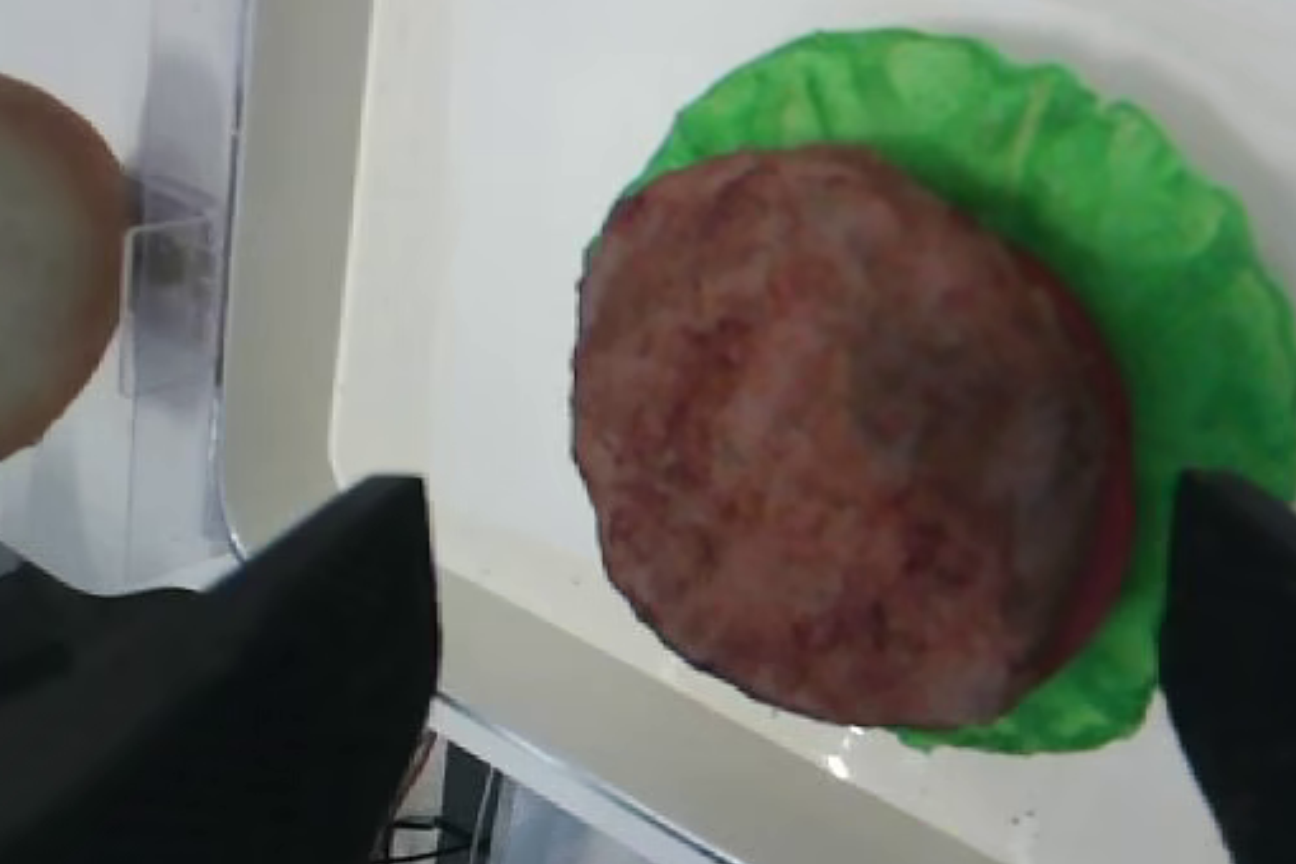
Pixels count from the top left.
Question: narrower than 6.3 inches, the outer patty at (x=842, y=428)?
Answer: yep

Question: How far into the scene is the outer patty at (x=842, y=428), counting from the camera?
Answer: approximately 6 inches

